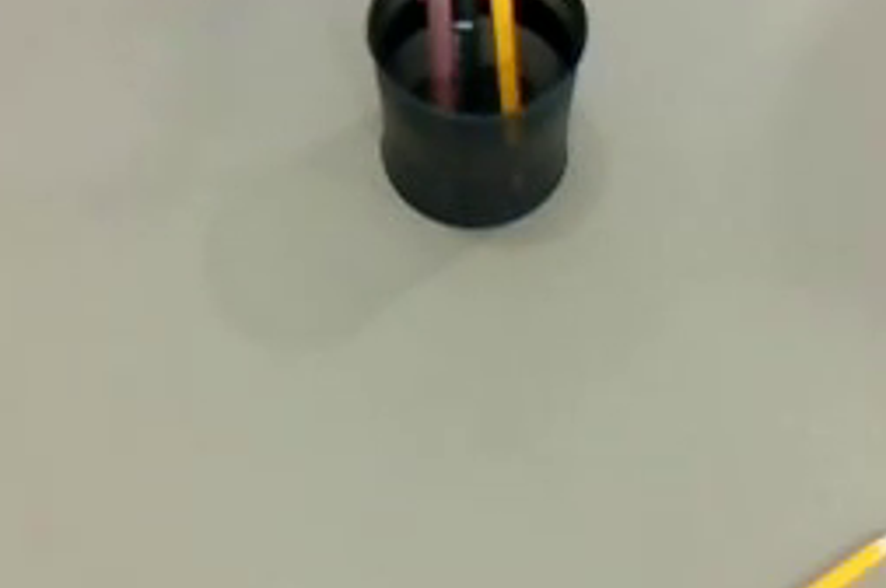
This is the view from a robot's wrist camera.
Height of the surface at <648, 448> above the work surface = 0.000 m
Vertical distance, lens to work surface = 0.498 m
